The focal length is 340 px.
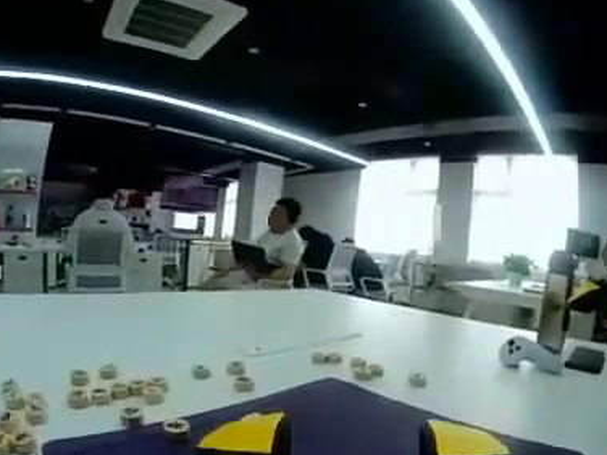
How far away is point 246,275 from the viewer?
2.561 metres

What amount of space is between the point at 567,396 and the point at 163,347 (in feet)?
2.183

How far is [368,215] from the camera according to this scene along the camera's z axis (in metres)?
5.971

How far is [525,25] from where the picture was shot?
1.834 meters

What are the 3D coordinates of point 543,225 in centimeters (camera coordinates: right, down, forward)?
(326.8, -12.5, 385.3)

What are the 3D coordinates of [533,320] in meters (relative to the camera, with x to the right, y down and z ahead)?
(2.368, 0.912, 2.842)

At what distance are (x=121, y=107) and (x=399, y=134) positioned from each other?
4055 mm

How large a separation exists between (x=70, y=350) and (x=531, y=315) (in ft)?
11.976

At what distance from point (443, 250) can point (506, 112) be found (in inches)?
92.59

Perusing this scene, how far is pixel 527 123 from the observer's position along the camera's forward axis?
137.32 inches

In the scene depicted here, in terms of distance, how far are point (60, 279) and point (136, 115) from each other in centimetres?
258.4

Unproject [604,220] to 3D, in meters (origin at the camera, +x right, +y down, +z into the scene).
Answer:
(3.923, -0.244, 3.197)

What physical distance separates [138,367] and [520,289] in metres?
2.686

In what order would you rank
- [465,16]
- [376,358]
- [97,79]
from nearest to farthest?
[376,358]
[465,16]
[97,79]

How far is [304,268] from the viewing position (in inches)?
150.89

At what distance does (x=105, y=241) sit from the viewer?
2356mm

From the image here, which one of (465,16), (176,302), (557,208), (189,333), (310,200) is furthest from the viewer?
(310,200)

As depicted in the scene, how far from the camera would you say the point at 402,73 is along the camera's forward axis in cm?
309.3

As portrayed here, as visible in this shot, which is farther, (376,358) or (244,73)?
(244,73)

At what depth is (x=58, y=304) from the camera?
0.673m

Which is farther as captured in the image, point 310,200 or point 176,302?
point 310,200

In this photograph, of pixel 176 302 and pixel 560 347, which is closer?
pixel 560 347

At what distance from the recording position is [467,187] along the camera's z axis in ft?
15.571
